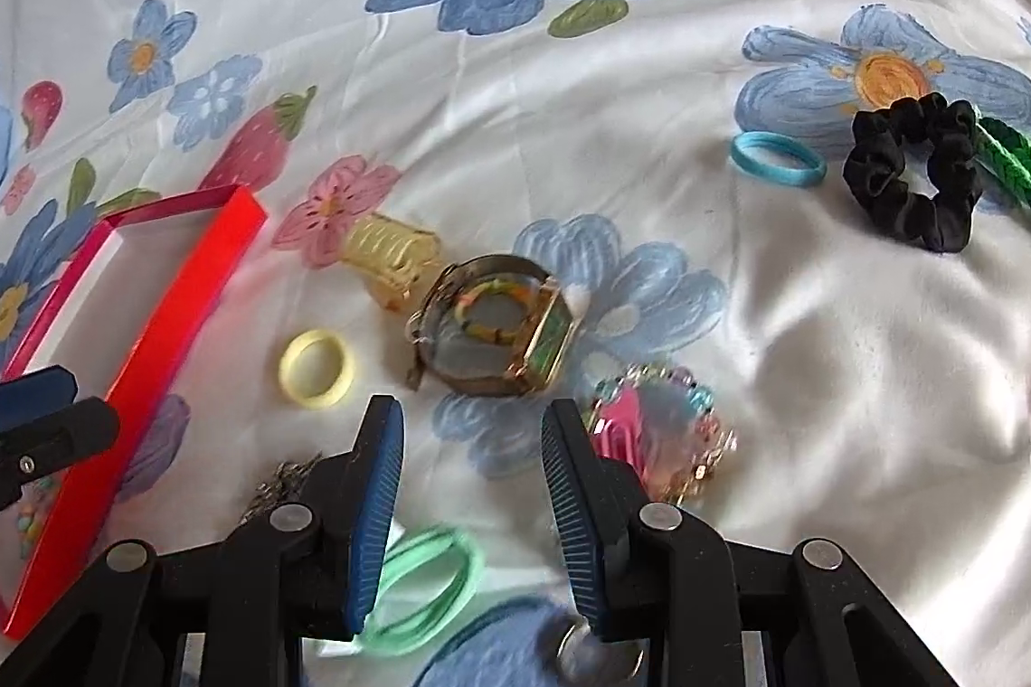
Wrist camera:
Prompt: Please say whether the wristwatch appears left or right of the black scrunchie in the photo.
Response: Left

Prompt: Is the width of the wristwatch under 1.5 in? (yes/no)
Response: No

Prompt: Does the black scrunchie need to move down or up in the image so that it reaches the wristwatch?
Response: Down

